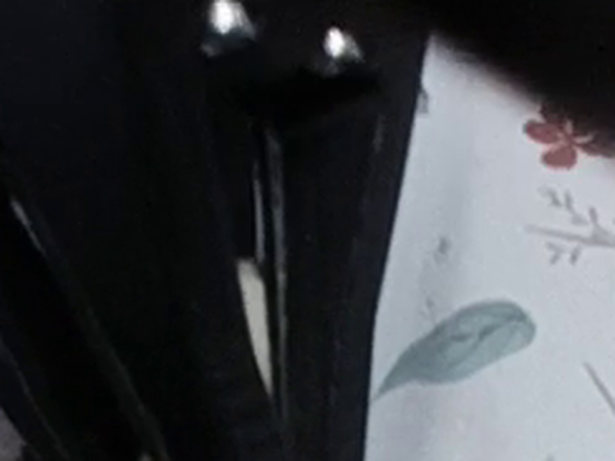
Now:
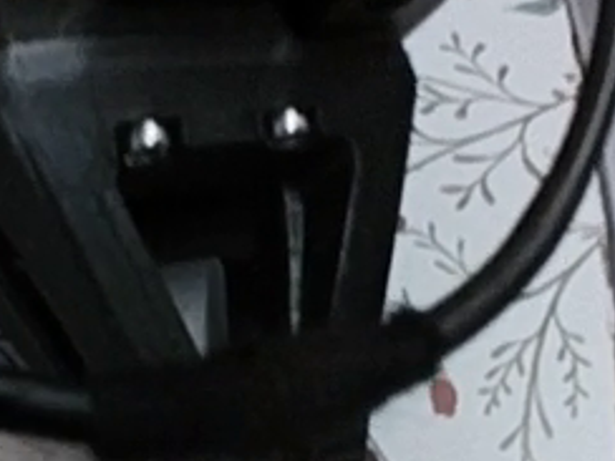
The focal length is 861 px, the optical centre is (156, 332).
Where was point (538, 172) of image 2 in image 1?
out of view
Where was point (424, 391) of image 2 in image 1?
out of view
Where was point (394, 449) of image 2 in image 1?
out of view
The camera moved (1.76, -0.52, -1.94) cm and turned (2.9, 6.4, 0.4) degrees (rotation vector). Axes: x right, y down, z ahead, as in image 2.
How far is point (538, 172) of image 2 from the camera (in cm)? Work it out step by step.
Same point in image 1: out of view, so can't triangulate
Depth ≈ 19.3 cm
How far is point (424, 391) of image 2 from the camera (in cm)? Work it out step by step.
Same point in image 1: out of view, so can't triangulate
Depth ≈ 15.7 cm
